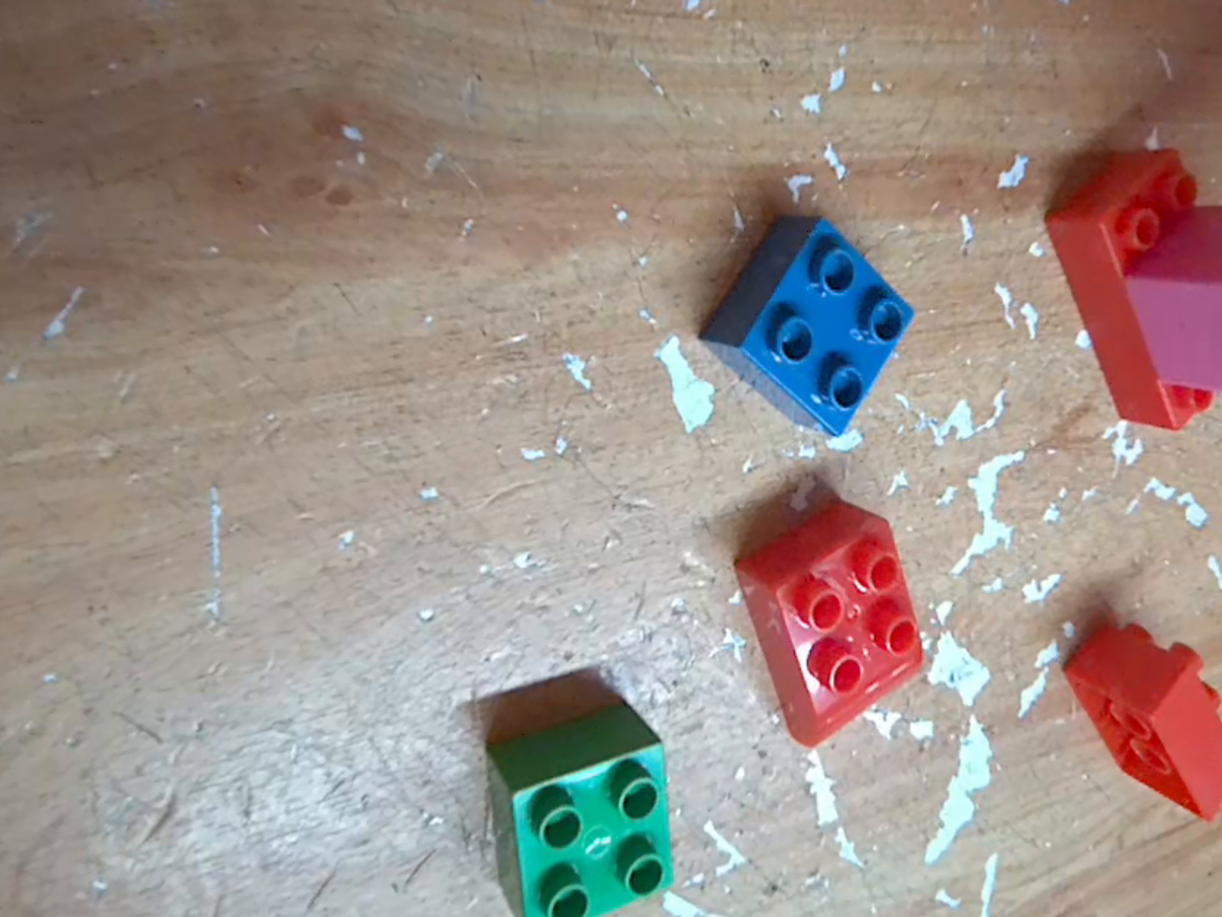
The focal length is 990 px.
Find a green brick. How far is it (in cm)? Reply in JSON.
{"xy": [580, 798], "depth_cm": 19.2}
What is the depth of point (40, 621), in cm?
16.0
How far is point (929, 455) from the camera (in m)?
0.25
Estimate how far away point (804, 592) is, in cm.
21.1
